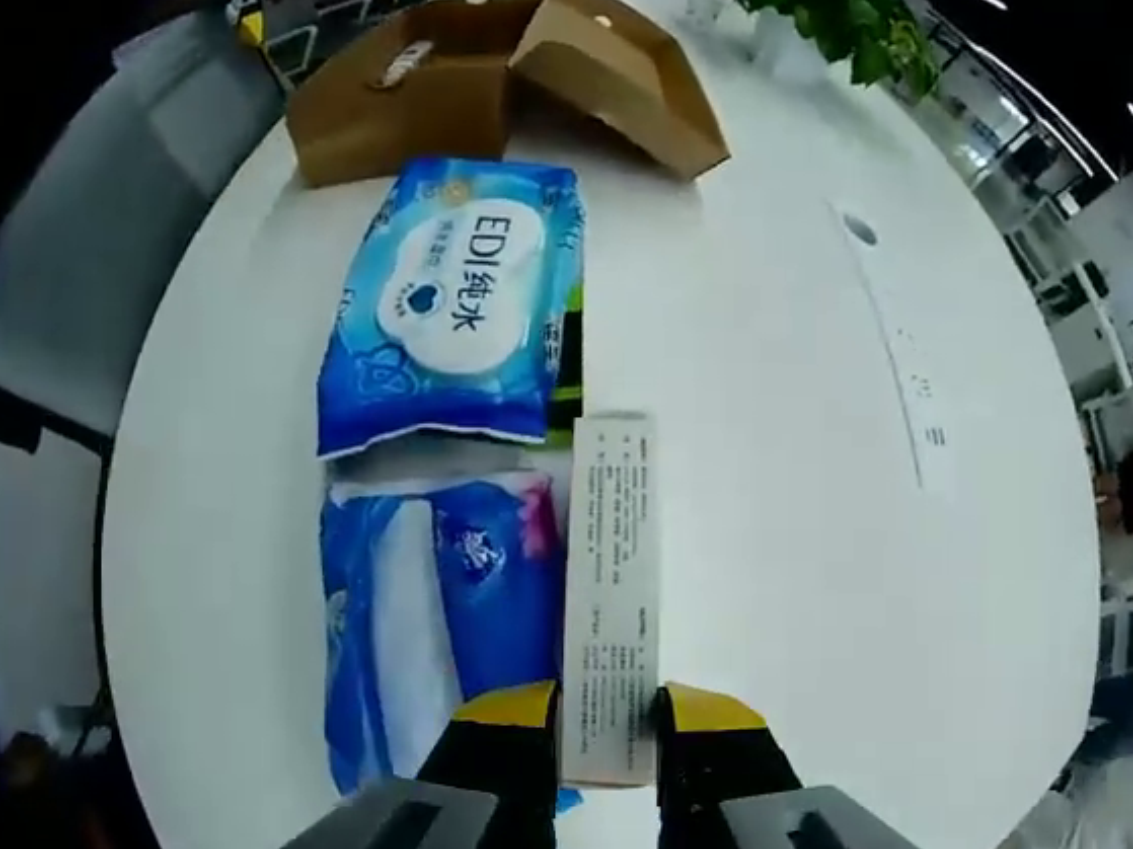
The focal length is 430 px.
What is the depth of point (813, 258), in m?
0.28
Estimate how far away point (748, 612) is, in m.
0.20
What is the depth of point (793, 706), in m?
0.19
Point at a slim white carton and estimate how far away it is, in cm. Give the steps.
Location: (613, 572)
Opposite edges: (567, 598), (658, 600)
Size in pixels = √((658 - 567)² + (600 - 598)²) = 91 px
True size ≈ 2.7 cm
Distance = focal length × true size / size in pixels = 430 × 2.7 / 91 = 12.8 cm
